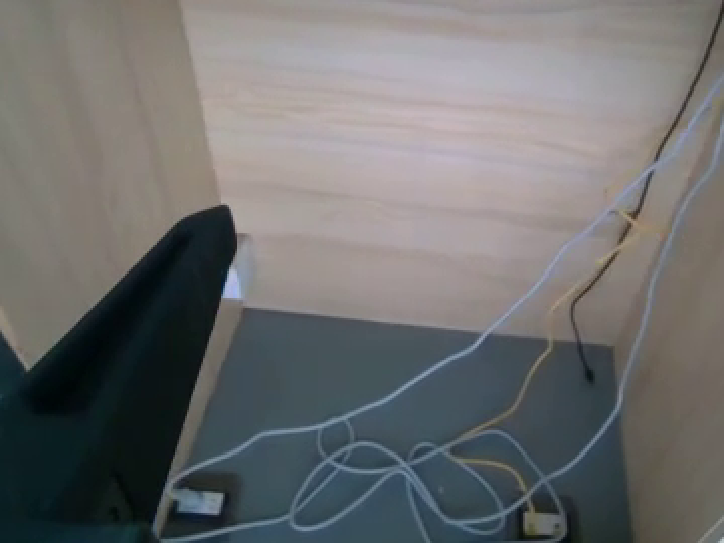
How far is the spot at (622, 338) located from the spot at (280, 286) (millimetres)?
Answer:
About 631 millimetres
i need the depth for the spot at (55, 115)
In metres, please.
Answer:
About 0.662 metres
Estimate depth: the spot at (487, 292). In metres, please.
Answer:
About 1.190 metres
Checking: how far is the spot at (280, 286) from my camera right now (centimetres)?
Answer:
About 125.5 centimetres
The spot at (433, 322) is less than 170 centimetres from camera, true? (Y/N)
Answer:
Y
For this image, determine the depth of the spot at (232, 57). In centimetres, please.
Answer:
About 92.6 centimetres
